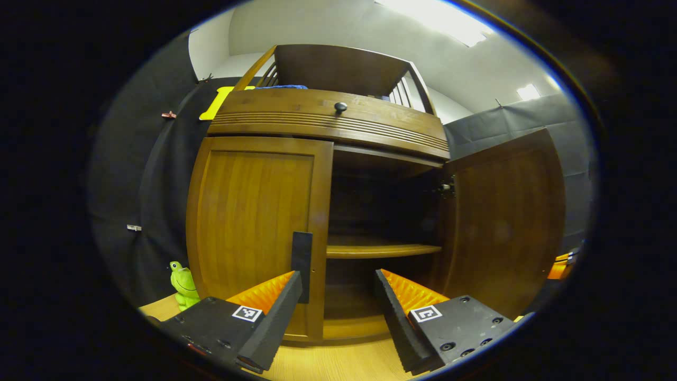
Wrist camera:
The z-distance from the camera to point (421, 303) is 76 mm.
Point (287, 160) appears at a camera distance of 280 mm.
From the viewpoint of this photo, point (455, 277) is 243 mm away.
From the viewpoint of this photo, point (212, 100) is 662 mm away.
Between point (277, 155) and point (388, 315), the one that lies farther from the camera is point (277, 155).
